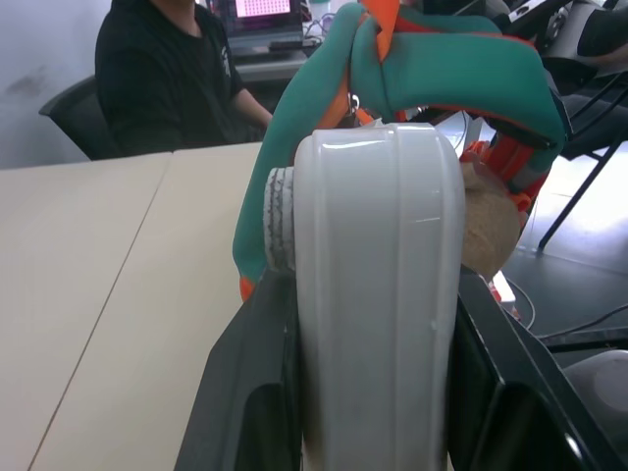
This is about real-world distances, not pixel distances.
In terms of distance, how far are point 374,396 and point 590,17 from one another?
1.108 feet

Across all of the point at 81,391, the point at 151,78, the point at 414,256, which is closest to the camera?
the point at 414,256

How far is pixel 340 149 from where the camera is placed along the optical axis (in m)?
0.064

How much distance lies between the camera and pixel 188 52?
2.862 feet

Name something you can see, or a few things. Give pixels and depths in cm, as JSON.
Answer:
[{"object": "white case", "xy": [379, 295], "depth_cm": 6.1}]

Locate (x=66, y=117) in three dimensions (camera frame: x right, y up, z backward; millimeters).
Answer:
(-553, 267, -854)

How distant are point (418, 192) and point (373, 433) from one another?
0.137 ft

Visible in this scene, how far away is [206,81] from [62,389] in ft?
2.490

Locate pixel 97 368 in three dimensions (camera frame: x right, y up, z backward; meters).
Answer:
(-0.198, -0.121, -0.350)

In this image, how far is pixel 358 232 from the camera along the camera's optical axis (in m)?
0.060

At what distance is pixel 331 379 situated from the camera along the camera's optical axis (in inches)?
2.52

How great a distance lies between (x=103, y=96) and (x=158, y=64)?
13.5cm

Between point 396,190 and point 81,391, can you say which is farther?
point 81,391

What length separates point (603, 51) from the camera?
0.279 m

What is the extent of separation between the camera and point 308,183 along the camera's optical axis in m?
0.062

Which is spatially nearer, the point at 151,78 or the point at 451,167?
the point at 451,167

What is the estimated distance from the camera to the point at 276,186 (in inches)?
2.86

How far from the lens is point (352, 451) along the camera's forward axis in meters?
0.068
